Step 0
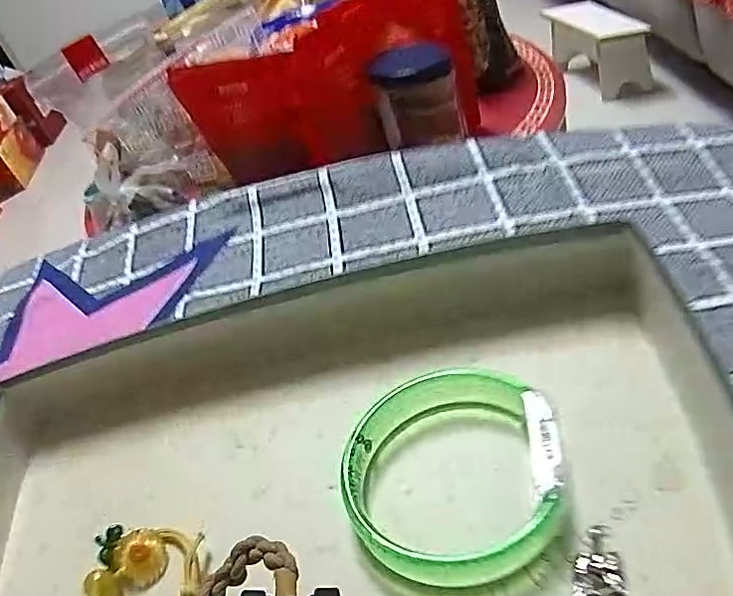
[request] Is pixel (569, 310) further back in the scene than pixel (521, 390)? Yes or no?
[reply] yes
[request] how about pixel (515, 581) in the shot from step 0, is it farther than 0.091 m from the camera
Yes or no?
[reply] yes
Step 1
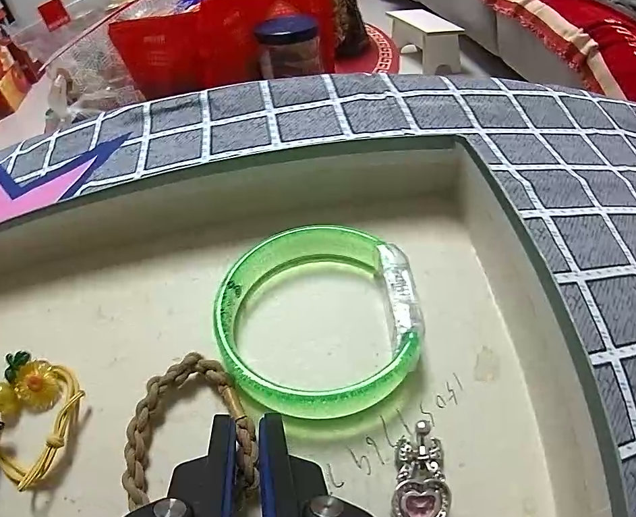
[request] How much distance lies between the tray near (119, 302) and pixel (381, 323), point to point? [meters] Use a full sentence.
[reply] The 3D distance between the tray near (119, 302) and pixel (381, 323) comes to 0.110 m.
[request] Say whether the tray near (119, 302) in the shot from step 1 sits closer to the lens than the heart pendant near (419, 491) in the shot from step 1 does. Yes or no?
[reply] no
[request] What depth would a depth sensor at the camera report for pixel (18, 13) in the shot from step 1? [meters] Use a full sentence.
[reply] Along the camera's viewing axis, pixel (18, 13) in the shot from step 1 is 2.931 m out.
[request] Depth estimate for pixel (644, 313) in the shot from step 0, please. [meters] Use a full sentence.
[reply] The range from the camera to pixel (644, 313) in the shot from step 0 is 0.223 m.
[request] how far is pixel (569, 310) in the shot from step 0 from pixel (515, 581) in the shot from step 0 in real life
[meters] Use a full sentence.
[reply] A string stretched from pixel (515, 581) in the shot from step 0 to pixel (569, 310) in the shot from step 0 would measure 0.111 m.
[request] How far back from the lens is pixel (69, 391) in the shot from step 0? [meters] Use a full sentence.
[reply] The camera is separated from pixel (69, 391) in the shot from step 0 by 0.253 m.
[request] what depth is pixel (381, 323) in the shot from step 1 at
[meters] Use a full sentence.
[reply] Along the camera's viewing axis, pixel (381, 323) in the shot from step 1 is 0.151 m out.
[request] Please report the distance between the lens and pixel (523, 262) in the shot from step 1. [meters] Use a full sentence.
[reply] Judging by eye, pixel (523, 262) in the shot from step 1 is 0.138 m from the camera.
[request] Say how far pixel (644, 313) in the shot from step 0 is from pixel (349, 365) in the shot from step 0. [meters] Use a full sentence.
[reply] The distance from pixel (644, 313) in the shot from step 0 to pixel (349, 365) in the shot from step 0 is 0.120 m.
